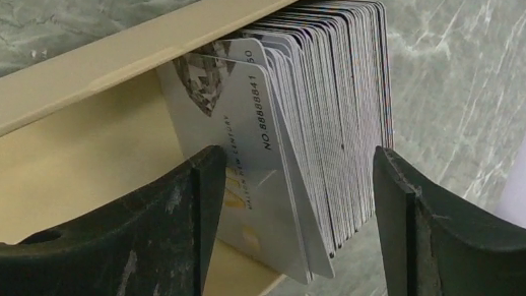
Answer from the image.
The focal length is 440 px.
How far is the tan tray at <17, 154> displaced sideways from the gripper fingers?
left by 8.1 centimetres
